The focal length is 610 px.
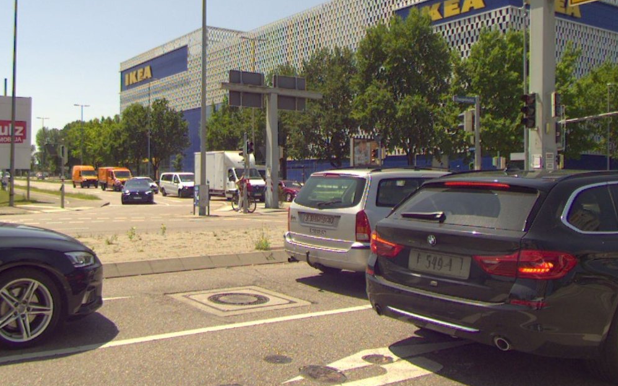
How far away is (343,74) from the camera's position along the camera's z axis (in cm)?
7870

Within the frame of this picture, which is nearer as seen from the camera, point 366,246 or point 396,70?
point 366,246

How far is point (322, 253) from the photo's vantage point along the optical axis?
763 cm

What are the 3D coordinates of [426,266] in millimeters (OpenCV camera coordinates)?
(852, 518, 4735)

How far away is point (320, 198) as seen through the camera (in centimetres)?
769

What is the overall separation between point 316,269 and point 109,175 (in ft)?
177

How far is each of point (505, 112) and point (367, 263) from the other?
55135 millimetres

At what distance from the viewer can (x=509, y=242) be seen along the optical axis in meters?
4.25

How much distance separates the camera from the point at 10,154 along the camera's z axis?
112ft

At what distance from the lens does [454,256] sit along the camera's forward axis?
177 inches

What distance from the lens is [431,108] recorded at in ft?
204

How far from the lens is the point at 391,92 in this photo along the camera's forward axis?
6914 centimetres

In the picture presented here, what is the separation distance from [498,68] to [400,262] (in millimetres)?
60116

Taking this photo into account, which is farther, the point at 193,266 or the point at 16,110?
the point at 16,110

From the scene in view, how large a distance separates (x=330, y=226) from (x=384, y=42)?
61952mm

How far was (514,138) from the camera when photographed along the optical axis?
6122cm

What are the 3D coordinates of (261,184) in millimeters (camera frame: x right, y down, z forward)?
(-2462, -408, 31354)

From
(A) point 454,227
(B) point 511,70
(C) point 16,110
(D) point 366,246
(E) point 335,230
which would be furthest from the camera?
(B) point 511,70

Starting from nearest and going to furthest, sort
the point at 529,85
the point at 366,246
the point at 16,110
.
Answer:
1. the point at 366,246
2. the point at 529,85
3. the point at 16,110

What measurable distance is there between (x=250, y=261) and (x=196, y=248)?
3.00 ft

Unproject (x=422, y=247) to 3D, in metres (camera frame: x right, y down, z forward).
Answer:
(0.83, 0.39, 4.75)

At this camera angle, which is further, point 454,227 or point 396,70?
point 396,70

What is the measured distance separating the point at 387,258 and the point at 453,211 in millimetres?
607
